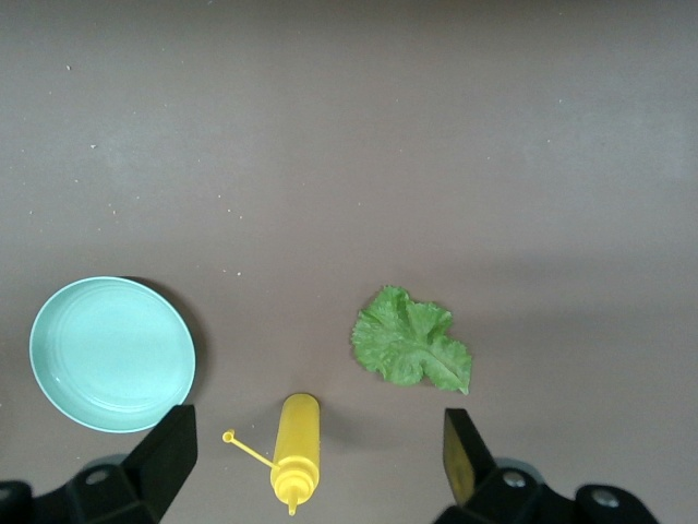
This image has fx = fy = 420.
If the frame were rotated by one half-turn, where would the yellow squeeze bottle at x=295, y=466 sit relative to the leaf, right or left? Right.
After a horizontal flip of the picture, which one should I tell a viewer is the rightmost, the yellow squeeze bottle at x=295, y=466 or the leaf? The yellow squeeze bottle.
